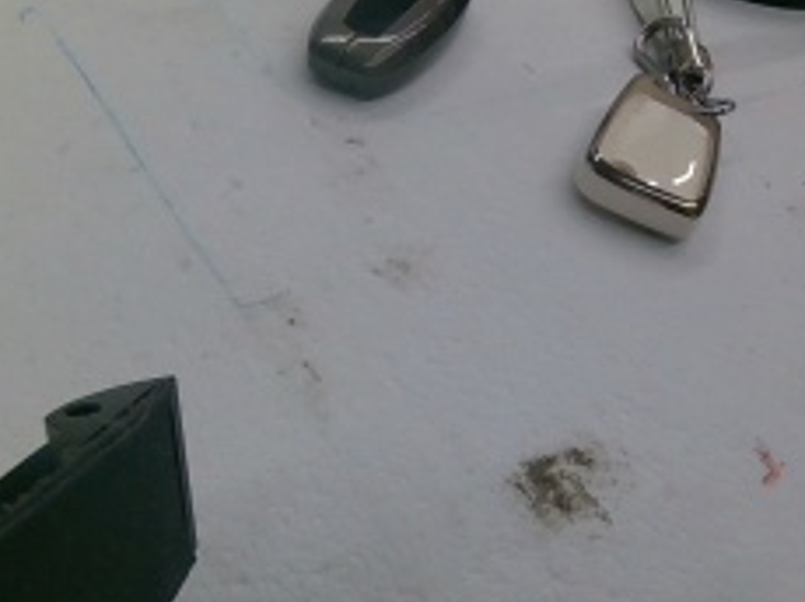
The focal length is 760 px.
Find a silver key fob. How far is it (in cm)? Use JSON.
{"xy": [642, 176], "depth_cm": 22.7}
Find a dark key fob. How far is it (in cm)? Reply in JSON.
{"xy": [386, 22], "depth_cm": 25.1}
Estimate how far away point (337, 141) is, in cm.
23.2
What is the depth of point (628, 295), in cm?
21.7
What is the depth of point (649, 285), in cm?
22.0
